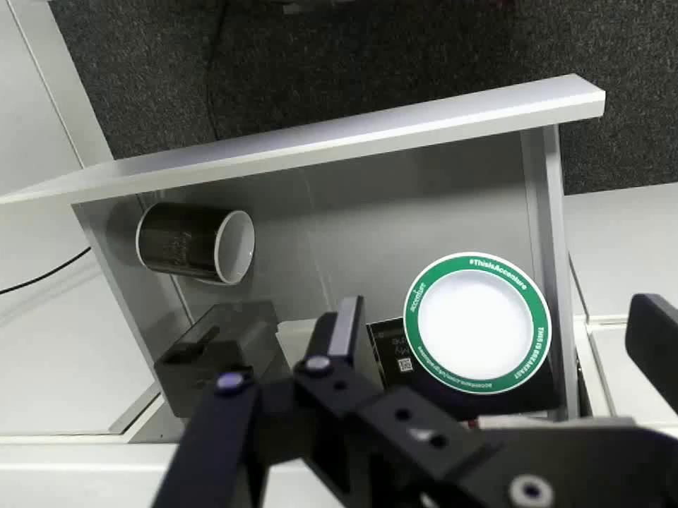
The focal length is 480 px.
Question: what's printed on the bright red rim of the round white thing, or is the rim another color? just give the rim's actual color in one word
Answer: green

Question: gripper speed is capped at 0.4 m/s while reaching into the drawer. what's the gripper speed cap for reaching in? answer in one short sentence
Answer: the speed cap is 0.4 m/s.

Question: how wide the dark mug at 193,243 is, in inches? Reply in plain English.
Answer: The span of the dark mug at 193,243 from edge to edge is 3.3 in.

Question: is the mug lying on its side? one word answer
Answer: yes

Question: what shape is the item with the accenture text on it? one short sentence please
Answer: it's round.

